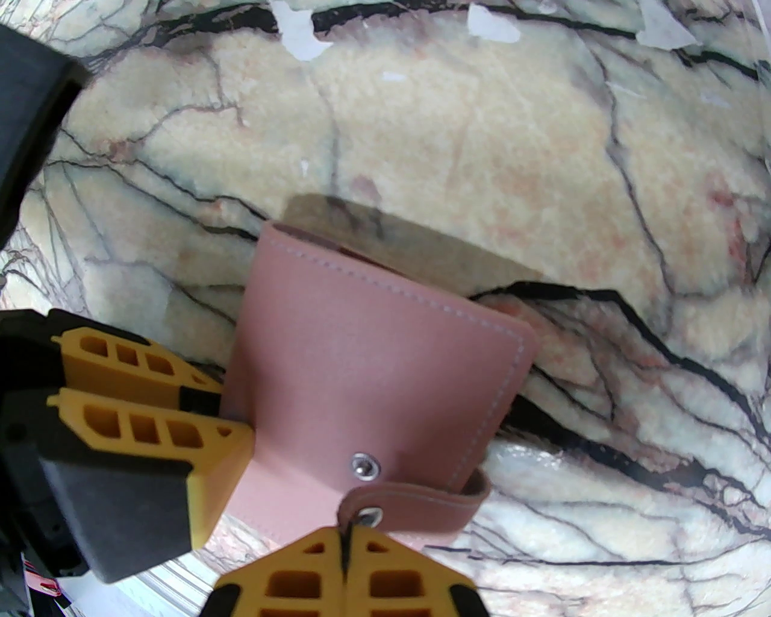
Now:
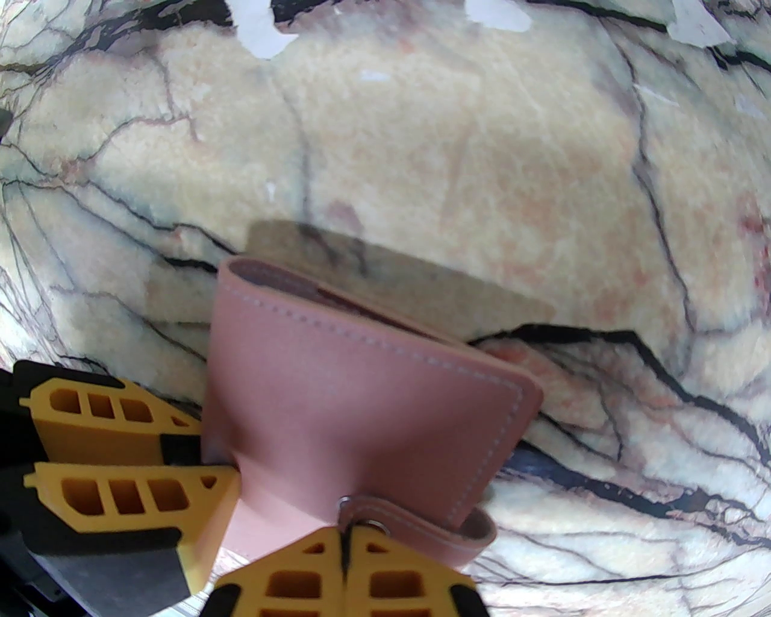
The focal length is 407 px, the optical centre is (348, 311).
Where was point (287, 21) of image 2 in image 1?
[324, 32]
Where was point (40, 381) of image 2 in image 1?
[72, 326]
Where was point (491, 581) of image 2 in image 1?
[491, 557]
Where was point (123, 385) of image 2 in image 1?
[149, 344]
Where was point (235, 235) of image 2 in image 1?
[270, 205]
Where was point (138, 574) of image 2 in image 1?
[146, 501]
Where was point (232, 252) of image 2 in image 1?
[266, 219]
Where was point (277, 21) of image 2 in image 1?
[316, 31]
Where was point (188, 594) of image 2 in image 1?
[189, 547]
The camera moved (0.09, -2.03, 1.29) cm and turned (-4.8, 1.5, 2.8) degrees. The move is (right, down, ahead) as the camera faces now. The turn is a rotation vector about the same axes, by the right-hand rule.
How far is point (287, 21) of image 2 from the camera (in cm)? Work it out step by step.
Match in image 1: (324, 32)
Lens distortion: too large to triangulate
Depth ≈ 7.6 cm
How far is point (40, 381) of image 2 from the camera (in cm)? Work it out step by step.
Match in image 1: (72, 326)
Lens distortion: too large to triangulate
Depth ≈ 8.9 cm
